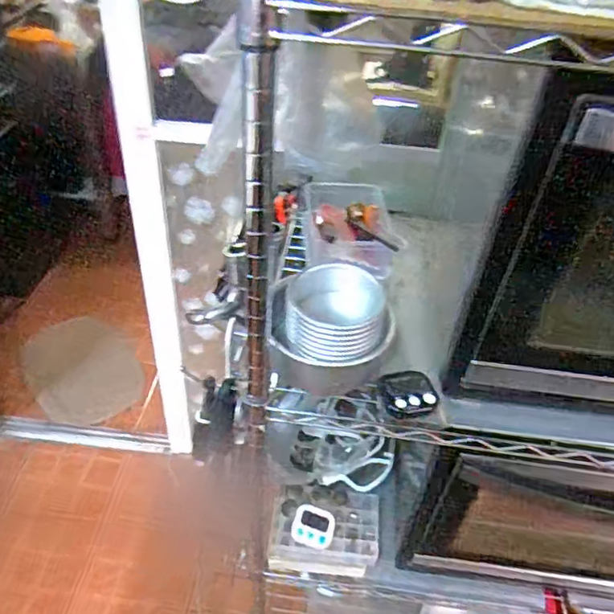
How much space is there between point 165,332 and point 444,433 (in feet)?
3.167

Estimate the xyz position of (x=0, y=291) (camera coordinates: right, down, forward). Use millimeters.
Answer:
(-1348, -69, 2441)

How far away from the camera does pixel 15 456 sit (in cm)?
178.7

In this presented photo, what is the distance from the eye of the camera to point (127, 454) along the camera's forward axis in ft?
5.778

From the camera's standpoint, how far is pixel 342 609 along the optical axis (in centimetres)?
134.4

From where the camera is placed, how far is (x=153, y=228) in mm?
1270

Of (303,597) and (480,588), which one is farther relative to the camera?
(303,597)

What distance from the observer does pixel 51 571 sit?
1599 mm

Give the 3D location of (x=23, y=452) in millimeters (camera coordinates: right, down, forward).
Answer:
(-914, 470, 1790)

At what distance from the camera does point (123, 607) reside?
1509 millimetres

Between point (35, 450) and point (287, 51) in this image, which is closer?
point (287, 51)

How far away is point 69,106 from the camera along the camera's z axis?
2.346 m

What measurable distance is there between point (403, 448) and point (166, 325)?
73.0 cm

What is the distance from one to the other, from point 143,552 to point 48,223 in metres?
1.565

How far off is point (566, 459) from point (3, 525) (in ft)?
5.422

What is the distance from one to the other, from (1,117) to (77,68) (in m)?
0.371

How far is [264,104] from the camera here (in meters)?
0.425

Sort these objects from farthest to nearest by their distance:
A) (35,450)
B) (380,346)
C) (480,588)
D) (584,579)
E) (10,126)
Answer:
1. (10,126)
2. (35,450)
3. (480,588)
4. (584,579)
5. (380,346)

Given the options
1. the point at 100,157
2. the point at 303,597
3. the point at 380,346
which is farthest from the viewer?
the point at 100,157

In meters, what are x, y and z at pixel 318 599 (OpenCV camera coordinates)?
(0.028, 0.708, 1.345)

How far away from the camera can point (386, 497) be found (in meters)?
1.032

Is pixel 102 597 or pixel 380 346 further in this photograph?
pixel 102 597

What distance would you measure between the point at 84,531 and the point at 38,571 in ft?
0.503
